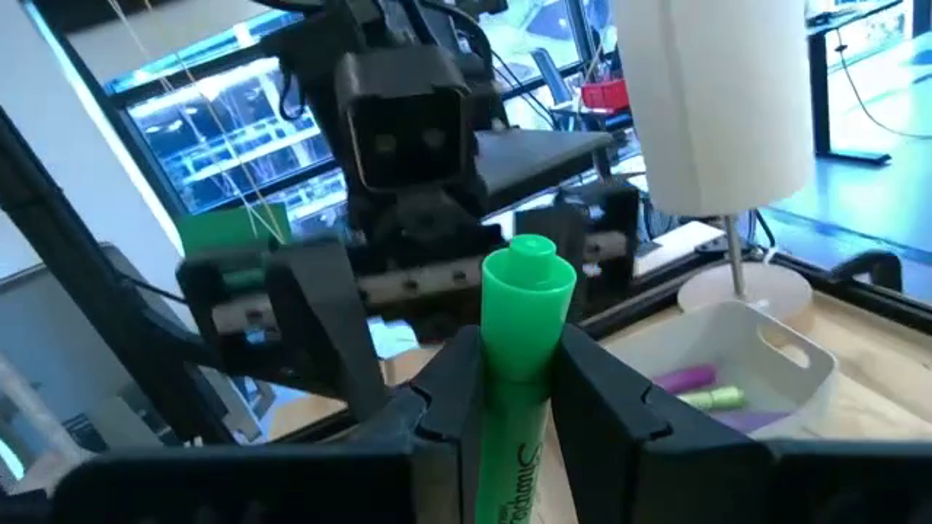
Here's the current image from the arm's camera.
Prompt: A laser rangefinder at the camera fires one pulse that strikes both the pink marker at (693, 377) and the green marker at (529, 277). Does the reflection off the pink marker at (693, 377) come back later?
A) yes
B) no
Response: A

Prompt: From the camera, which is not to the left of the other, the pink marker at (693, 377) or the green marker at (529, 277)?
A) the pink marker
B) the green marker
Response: A

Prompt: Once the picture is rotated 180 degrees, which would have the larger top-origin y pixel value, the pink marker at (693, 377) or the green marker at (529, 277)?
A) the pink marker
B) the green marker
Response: B

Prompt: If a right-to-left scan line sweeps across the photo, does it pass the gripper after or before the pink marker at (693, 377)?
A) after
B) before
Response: A

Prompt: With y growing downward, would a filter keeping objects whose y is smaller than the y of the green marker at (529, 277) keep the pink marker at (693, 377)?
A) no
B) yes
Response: A

